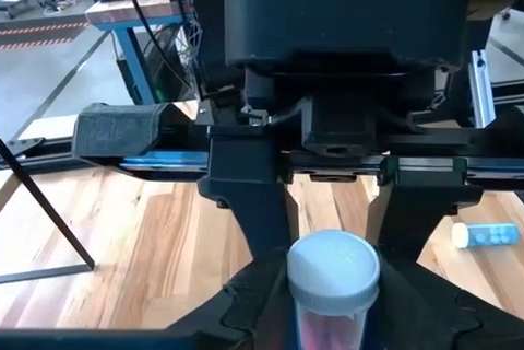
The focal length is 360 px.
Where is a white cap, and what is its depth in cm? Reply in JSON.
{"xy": [331, 257], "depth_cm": 9.9}
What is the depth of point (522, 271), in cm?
35.6
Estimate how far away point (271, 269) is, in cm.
8.4
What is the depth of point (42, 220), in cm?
47.2
